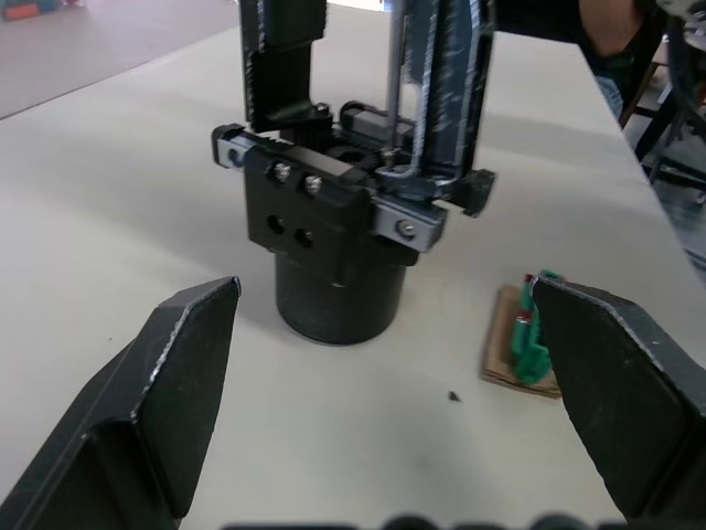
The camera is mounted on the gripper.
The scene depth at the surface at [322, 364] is 14.8 cm.
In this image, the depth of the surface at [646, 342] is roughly 6.8 cm.
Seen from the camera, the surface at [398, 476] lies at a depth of 12.1 cm.
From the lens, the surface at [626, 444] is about 7.0 cm away.
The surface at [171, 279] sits 16.9 cm from the camera.
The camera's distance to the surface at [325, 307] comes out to 14.2 cm.
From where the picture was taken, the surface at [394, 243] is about 12.5 cm away.
